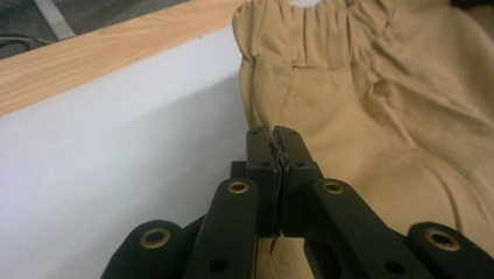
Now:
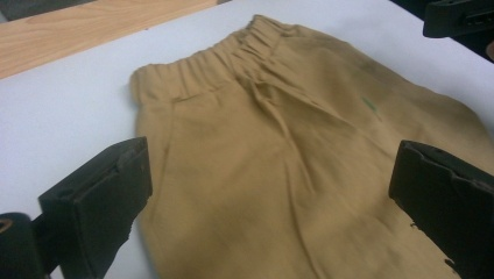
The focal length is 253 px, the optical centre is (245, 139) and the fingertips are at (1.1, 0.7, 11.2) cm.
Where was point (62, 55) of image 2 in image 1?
[127, 62]
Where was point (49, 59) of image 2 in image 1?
[117, 66]
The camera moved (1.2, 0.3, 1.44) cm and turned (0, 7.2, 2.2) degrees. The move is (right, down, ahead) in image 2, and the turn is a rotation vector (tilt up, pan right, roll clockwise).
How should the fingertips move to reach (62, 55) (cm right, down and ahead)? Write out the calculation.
Match in image 1: (127, 62)
Lens distortion: small, but the point shifts too little to triangulate reliably
Depth by eye ≈ 24.9 cm
Right of the camera ≈ -18.3 cm
Down from the camera ≈ -8.4 cm
Offset = (right, down, depth) − fingertips = (-18.3, -8.4, 24.9) − (1.1, 0.7, 11.2) = (-19.4, -9.1, 13.7) cm
Between the fingers? no
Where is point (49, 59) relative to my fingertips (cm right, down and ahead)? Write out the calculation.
Match in image 1: (117, 66)
Lens distortion: small
Corrected for the turn = (117, 66) rotated by (0, -7.2, -2.2) degrees = (71, 66)
Disparity in x = 71 − 49 = 22 px
Pixels from centre = 71 − 245 = -174 px
Depth = (focal length × move right − pixels from centre × move ahead) ÷ disparity = (253 × 1.2 − (-174) × 1.44) ÷ 22 = (303.6 − (-250.56)) ÷ 22 = 554.16 ÷ 22 = 25.2 cm
Right of the camera ≈ -19.8 cm
Down from the camera ≈ -8.0 cm
Offset = (right, down, depth) − fingertips = (-19.8, -8.0, 25.2) − (1.1, 0.7, 11.2) = (-20.9, -8.7, 14.0) cm
Between the fingers? no
